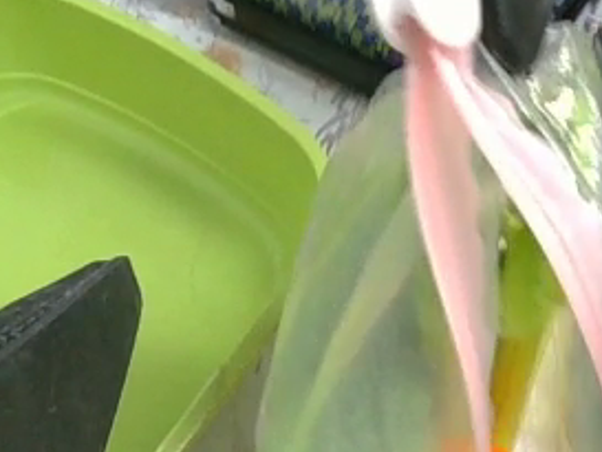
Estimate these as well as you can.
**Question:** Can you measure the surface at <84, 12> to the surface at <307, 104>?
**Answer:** ~13.8 cm

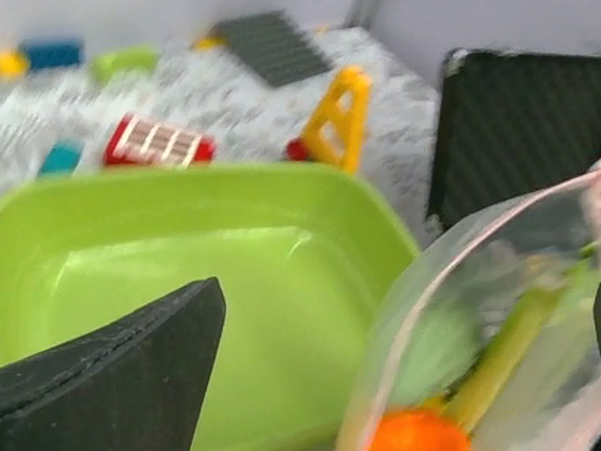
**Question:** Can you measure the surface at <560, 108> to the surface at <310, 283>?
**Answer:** ~37.6 cm

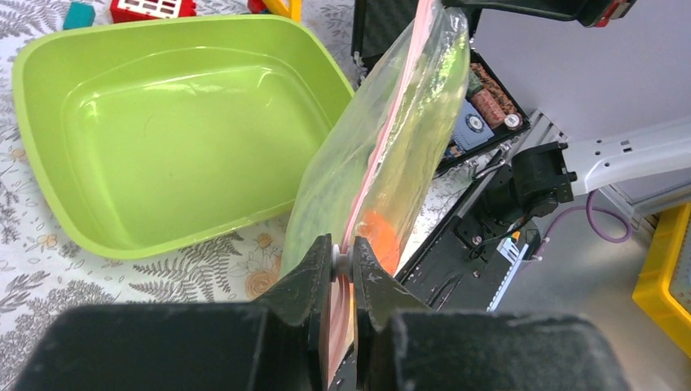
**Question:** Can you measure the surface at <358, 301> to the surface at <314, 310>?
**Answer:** ~1.3 cm

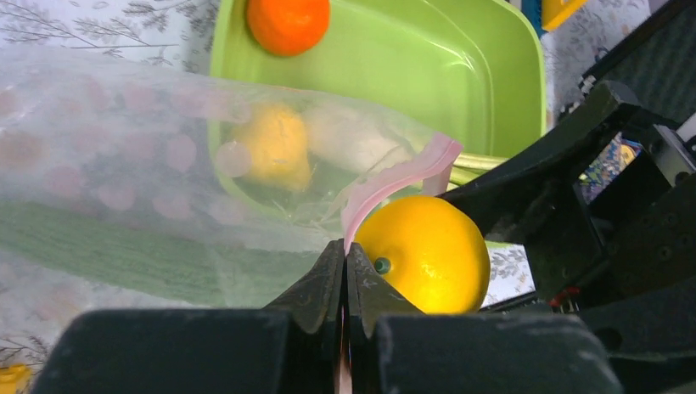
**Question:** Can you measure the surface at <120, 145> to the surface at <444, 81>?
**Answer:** ~36.7 cm

